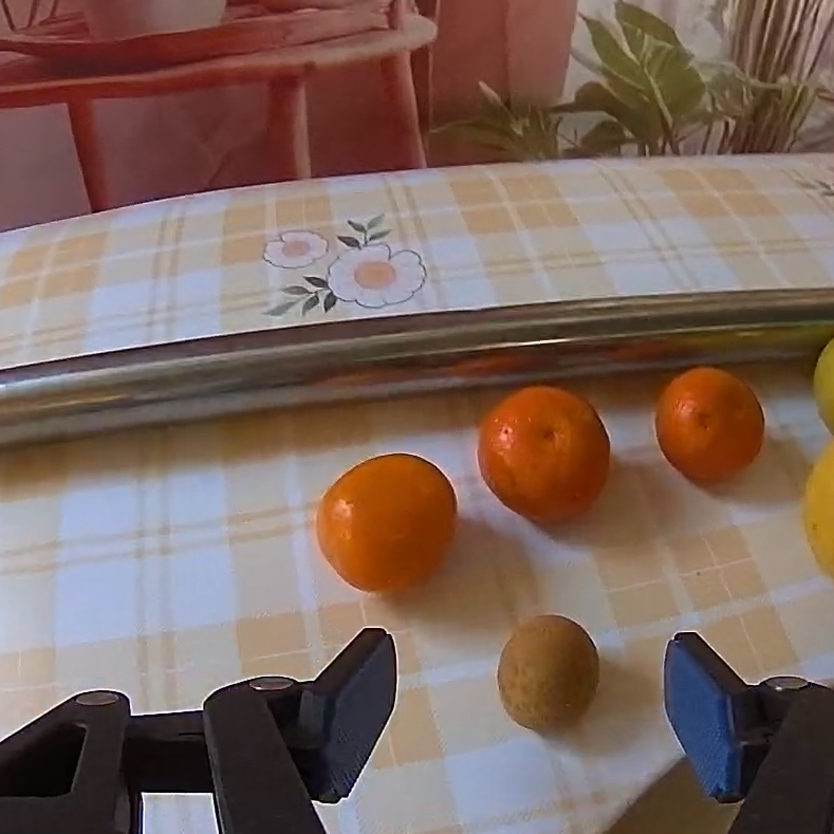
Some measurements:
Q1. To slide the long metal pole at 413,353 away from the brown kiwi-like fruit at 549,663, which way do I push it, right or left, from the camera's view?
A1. left

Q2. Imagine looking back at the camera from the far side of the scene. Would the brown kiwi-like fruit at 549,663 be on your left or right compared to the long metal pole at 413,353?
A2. left

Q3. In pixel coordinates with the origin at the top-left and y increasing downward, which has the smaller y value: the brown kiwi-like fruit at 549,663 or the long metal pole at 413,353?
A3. the long metal pole

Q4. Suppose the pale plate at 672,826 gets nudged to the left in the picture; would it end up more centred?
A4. yes

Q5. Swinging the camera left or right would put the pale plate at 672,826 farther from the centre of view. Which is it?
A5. left

